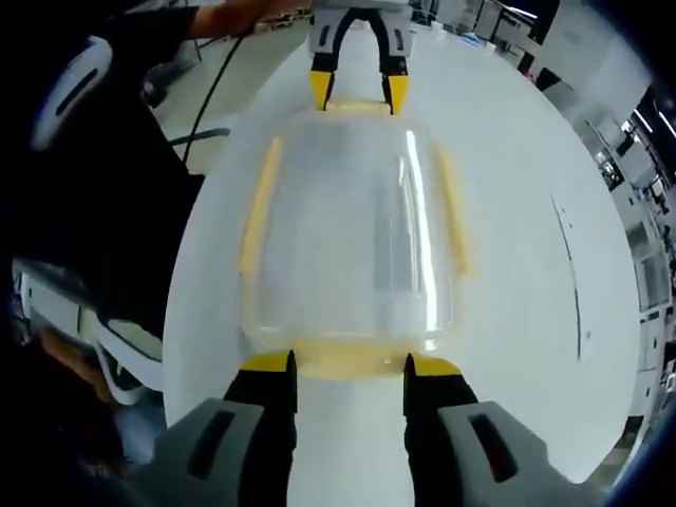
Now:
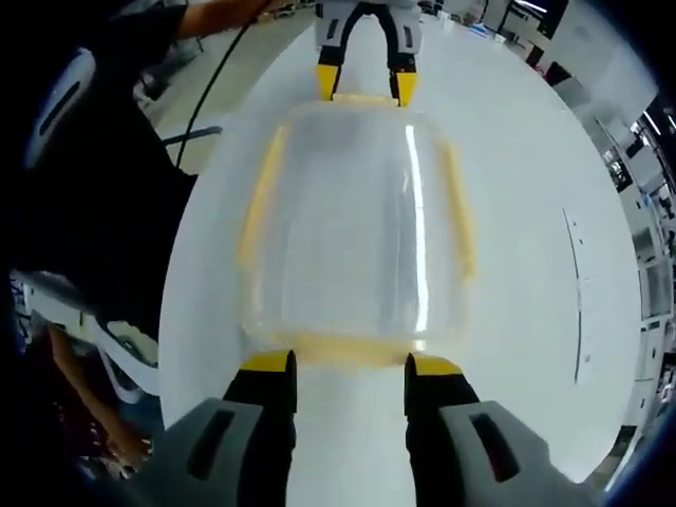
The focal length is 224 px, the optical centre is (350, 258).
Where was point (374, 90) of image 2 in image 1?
[366, 95]
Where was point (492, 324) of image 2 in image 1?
[490, 301]
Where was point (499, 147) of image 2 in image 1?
[484, 144]
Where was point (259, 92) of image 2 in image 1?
[260, 101]
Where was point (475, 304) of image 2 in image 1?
[471, 282]
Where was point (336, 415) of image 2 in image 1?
[345, 395]
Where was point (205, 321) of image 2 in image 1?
[213, 306]
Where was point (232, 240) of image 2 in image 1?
[241, 229]
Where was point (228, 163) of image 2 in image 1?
[235, 162]
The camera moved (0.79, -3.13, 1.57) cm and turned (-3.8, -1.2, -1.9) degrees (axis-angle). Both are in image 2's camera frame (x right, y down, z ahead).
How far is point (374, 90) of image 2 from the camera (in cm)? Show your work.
Same point in image 1: (366, 95)
Lens distortion: too large to triangulate
Depth ≈ 29.4 cm
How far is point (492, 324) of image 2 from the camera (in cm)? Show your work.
Same point in image 1: (490, 301)
Lens distortion: too large to triangulate
Depth ≈ 19.4 cm
